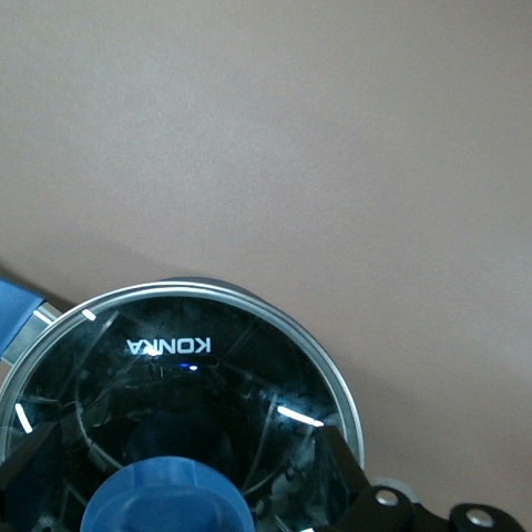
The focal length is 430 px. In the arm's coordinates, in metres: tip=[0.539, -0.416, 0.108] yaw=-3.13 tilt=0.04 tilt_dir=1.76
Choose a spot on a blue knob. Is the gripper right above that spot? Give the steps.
Blue knob: at (165, 499)
Where the gripper would land: (193, 402)
Error right in the picture ~ -0.008 m
Error up in the picture ~ -0.015 m
Picture right, in the arm's axes = (cos(yaw), sin(yaw)) = (cos(-3.13), sin(-3.13)) = (-1.000, -0.012)
Picture up, in the arm's axes = (-sin(yaw), cos(yaw)) = (0.012, -1.000)
Move = error right * picture right + error up * picture up = -0.008 * (-1.000, -0.012) + (-0.015) * (0.012, -1.000) = (0.008, 0.015) m
Target = tip + move = (0.539, -0.416) + (0.008, 0.015) = (0.547, -0.401) m
Distance to move = sqrt(0.008**2 + 0.015**2) = 0.017 m
Lined up (within 0.02 m)? 0.017 < 0.02, so yes
